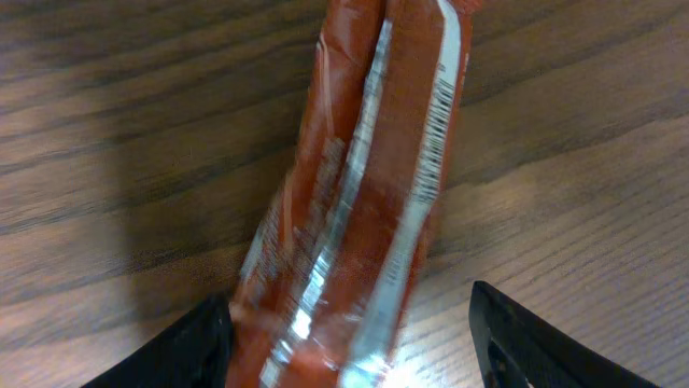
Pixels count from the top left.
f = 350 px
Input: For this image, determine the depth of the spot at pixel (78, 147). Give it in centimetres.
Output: About 9.5 centimetres.
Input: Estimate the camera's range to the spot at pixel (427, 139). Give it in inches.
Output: About 3.6 inches.
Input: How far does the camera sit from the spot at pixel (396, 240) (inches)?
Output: About 3.7 inches.
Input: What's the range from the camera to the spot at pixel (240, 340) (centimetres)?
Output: About 9.5 centimetres.
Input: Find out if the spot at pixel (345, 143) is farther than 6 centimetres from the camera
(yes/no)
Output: Yes.
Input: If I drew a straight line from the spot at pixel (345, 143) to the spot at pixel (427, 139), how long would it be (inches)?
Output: About 0.9 inches.
